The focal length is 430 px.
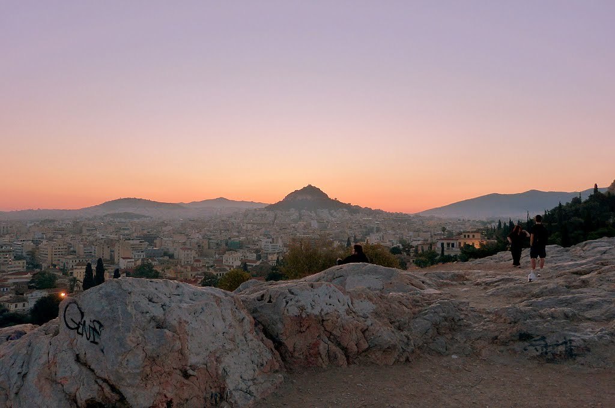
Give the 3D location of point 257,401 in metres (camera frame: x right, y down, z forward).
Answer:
(-0.71, 2.82, 6.11)

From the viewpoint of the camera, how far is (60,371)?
5688 millimetres

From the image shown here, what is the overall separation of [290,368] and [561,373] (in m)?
4.23

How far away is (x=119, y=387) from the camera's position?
550 cm

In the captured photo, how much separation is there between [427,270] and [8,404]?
56.9 ft

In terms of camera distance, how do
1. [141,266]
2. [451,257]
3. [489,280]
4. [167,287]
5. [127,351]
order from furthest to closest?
[141,266] → [451,257] → [489,280] → [167,287] → [127,351]

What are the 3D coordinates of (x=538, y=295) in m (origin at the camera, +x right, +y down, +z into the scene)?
(4.88, 1.93, 9.02)

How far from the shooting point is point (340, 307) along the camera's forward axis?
304 inches

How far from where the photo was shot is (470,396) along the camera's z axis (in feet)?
20.0

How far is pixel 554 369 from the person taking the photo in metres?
6.80

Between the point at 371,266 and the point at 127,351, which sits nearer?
the point at 127,351

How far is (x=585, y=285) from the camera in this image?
9.28 metres

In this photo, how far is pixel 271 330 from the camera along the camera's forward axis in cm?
731

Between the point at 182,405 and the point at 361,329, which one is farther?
the point at 361,329

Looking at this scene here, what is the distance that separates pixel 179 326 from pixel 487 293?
284 inches

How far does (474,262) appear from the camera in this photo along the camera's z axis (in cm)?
1883

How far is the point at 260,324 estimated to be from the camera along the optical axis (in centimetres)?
743

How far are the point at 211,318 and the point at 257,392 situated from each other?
1.28 metres

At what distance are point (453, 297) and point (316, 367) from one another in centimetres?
411

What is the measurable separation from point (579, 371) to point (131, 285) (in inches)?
276

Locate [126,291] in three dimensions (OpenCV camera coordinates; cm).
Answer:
(-263, 127, 620)

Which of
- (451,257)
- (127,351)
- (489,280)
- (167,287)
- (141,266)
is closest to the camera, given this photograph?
(127,351)
